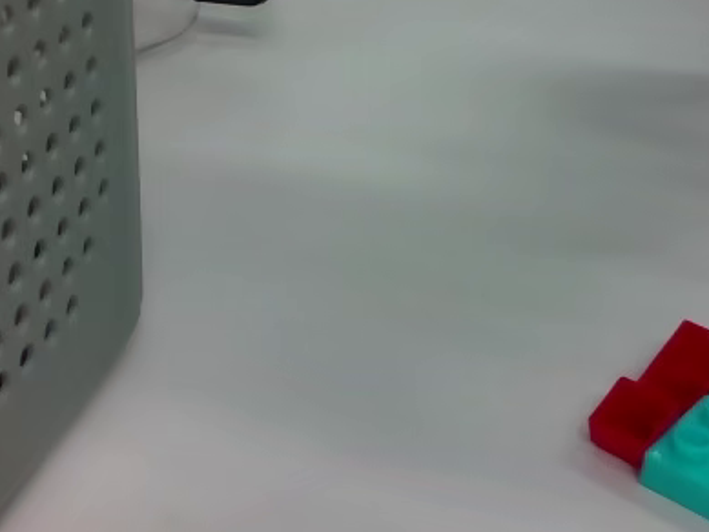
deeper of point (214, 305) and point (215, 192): point (215, 192)
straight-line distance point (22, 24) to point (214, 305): 13.1 cm
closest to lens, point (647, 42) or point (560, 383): point (560, 383)
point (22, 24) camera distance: 21.3 cm
